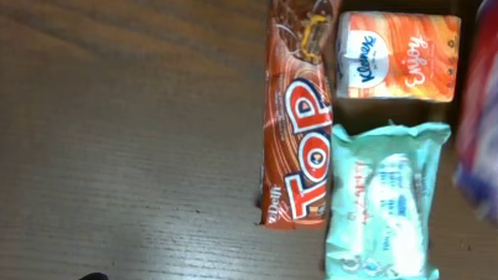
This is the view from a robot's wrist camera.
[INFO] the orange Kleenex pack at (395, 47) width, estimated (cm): 5.0
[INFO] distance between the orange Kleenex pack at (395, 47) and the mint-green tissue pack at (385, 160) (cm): 6.9
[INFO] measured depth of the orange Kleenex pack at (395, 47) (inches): 9.5
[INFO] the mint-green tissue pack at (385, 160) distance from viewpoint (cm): 25.4
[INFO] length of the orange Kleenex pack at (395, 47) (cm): 7.4
